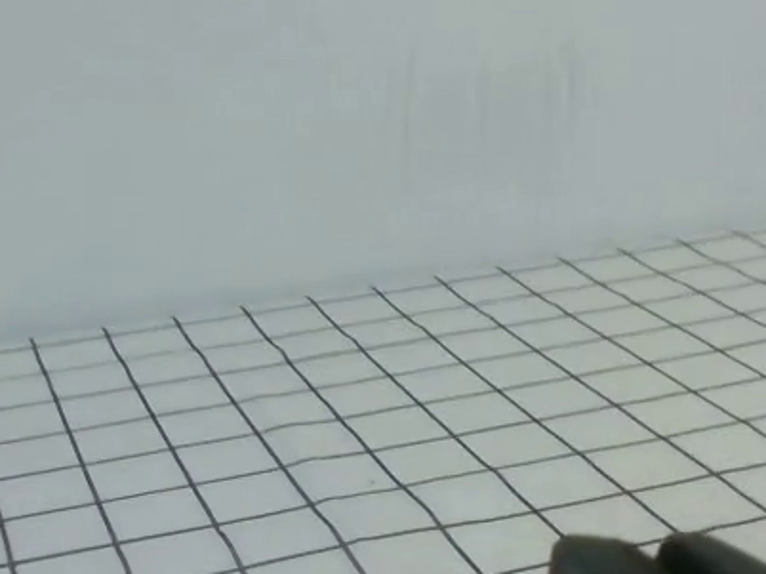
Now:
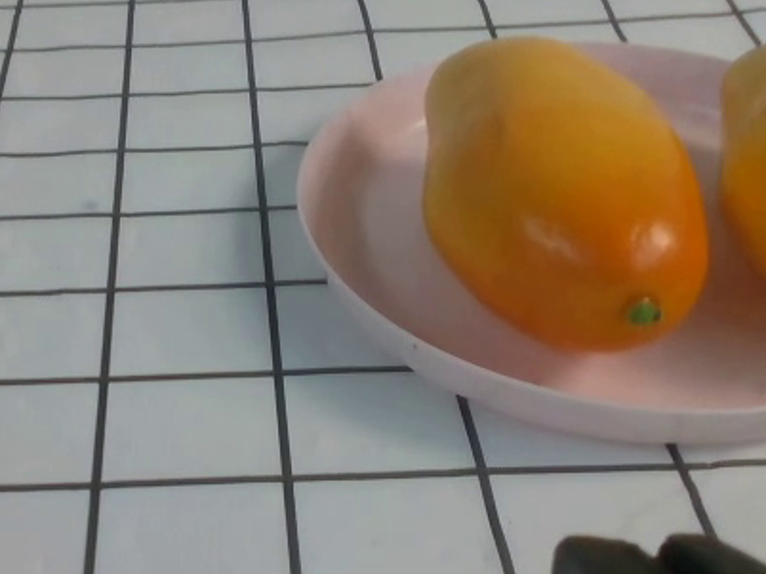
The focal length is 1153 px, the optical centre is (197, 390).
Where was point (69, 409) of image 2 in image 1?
out of view
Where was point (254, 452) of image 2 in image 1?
out of view
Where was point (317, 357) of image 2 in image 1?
out of view
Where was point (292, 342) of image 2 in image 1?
out of view
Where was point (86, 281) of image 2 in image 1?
out of view
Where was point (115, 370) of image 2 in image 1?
out of view
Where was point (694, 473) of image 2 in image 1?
out of view
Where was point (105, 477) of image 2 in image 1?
out of view
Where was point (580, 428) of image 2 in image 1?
out of view
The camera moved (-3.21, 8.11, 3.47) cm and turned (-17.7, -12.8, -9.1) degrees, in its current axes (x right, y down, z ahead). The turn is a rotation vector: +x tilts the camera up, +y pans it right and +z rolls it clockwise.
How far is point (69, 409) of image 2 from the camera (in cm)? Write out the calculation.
Match in image 1: out of view, so can't triangulate
Depth by eye: about 31.6 cm
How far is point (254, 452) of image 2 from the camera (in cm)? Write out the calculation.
Match in image 1: out of view, so can't triangulate
Depth by eye: about 30.0 cm
